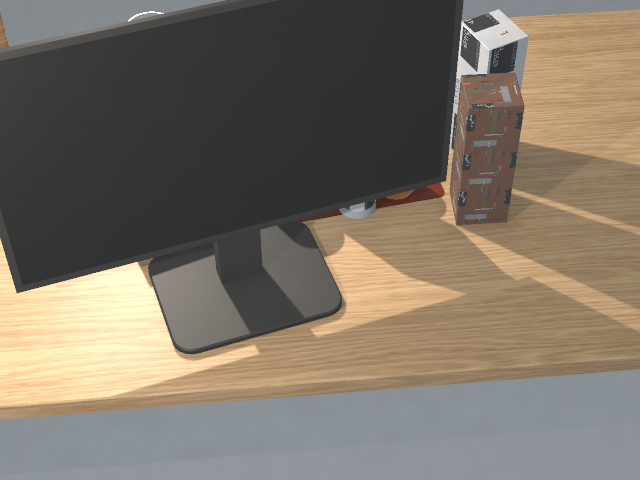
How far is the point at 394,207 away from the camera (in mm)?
1612

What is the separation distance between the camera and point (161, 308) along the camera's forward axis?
1.482m

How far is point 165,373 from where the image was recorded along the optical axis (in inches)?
56.05

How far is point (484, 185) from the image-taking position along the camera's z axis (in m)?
1.536

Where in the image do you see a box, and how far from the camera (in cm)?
[485,147], 148.7 cm

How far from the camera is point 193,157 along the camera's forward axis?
1.325 meters

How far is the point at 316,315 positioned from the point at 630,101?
0.624 meters

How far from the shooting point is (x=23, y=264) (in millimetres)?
1350

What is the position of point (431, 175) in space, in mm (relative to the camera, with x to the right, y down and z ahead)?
(140, -81, 1484)

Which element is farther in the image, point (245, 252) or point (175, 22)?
point (245, 252)

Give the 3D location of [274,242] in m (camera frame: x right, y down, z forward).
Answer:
(-0.060, 0.003, 1.556)

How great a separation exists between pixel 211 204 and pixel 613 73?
2.431 ft

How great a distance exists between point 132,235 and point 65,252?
79 millimetres

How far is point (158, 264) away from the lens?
1531mm

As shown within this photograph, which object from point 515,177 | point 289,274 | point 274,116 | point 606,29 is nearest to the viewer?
point 274,116

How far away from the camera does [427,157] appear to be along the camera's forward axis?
1.458m

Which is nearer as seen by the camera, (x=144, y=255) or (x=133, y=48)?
(x=133, y=48)

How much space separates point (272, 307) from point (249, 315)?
0.031 m
